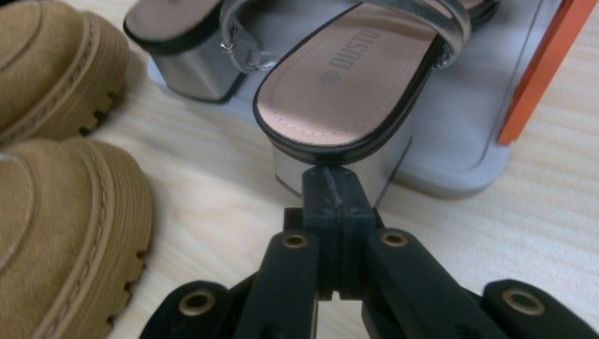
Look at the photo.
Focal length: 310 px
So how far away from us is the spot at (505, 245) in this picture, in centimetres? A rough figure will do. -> 14 cm.
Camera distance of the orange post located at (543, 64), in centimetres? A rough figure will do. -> 12 cm.
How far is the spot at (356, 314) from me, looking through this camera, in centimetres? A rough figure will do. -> 14 cm.
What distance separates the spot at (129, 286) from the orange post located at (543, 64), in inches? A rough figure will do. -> 9 in.
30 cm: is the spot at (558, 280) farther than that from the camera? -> No.
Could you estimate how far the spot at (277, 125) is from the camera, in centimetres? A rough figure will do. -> 9 cm.
